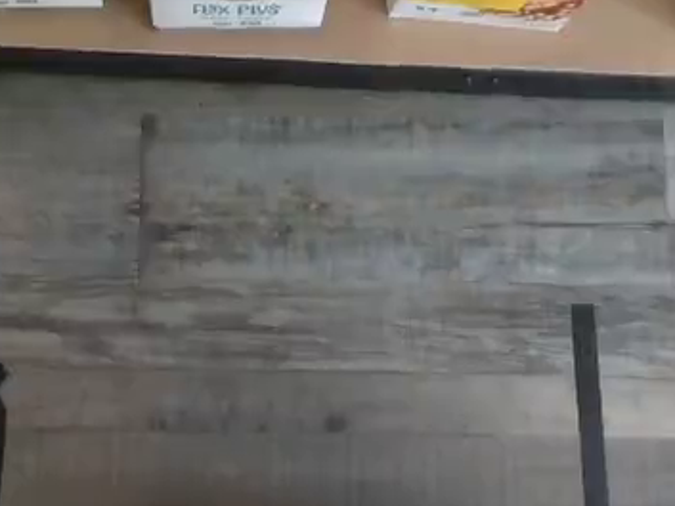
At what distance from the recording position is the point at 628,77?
0.882 m

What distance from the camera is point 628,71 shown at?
0.877 meters

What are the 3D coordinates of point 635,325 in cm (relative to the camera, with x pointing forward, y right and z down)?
(92.9, 23.3, 5.6)

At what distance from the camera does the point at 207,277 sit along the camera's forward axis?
2.944 feet

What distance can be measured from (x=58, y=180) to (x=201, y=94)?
5.26 inches

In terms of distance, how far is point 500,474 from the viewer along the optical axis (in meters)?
0.902

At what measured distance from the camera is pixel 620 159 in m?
0.948

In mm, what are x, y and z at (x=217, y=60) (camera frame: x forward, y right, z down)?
(856, -90, -145)

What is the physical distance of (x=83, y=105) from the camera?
907mm

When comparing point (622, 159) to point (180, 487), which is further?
point (622, 159)

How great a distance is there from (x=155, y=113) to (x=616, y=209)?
1.238ft

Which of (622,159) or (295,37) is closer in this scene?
(295,37)

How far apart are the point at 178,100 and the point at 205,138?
0.126ft

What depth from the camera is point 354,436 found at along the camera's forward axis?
2.930ft

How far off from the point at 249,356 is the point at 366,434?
0.107 m

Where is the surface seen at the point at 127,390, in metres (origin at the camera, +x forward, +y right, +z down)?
(0.881, -0.161, 0.106)

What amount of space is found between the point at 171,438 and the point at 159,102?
10.44 inches

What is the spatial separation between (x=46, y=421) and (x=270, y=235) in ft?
0.730

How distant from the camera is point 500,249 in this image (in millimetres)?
925

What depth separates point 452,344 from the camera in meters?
0.910
